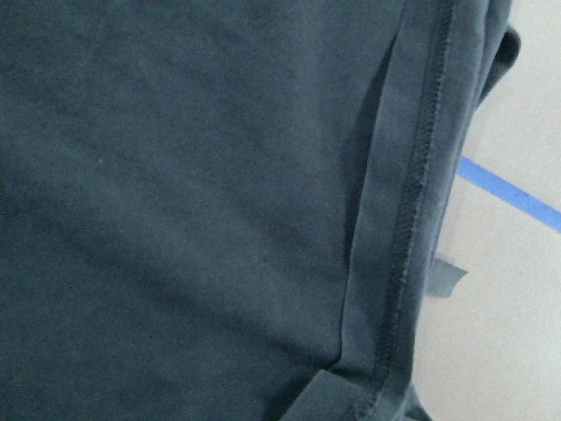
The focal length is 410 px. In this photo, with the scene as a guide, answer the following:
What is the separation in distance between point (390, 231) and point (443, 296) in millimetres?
53

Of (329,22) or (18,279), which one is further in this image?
(329,22)

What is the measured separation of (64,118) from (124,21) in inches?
1.58

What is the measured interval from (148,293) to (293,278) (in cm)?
5.2

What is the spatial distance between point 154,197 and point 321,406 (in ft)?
0.32

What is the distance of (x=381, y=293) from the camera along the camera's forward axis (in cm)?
16.2

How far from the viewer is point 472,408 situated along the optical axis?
194 mm

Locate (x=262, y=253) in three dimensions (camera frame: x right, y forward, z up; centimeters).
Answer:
(-0.7, 15.2, -1.7)

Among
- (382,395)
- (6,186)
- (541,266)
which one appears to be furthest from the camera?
(541,266)

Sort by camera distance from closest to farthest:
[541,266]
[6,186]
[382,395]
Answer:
[6,186] → [382,395] → [541,266]

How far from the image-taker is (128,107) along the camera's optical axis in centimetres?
14.2

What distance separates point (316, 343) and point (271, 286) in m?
0.03

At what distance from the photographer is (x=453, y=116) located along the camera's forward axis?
0.16m

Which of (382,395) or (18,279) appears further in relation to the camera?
(382,395)

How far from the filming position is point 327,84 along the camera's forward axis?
162mm

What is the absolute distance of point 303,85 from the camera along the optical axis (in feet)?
0.52

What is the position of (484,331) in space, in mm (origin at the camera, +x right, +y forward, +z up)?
(99, 198, -60)

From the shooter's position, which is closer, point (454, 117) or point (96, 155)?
point (96, 155)

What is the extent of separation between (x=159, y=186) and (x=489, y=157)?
6.32 inches

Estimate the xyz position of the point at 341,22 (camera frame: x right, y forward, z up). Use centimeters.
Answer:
(2.4, 16.5, 7.6)

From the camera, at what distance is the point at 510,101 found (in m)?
0.21

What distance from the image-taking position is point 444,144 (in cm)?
16.2

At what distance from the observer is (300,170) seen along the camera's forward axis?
0.518 ft
